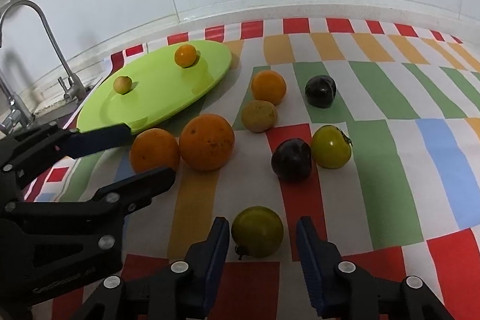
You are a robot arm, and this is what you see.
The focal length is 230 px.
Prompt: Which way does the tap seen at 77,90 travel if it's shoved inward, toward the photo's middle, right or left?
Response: right

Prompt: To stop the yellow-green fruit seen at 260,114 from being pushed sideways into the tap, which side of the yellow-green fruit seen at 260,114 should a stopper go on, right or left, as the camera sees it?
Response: left

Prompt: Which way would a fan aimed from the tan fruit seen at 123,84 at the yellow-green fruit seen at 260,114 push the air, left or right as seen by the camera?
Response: right

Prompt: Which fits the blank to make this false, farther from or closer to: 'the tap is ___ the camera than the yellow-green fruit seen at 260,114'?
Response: closer to

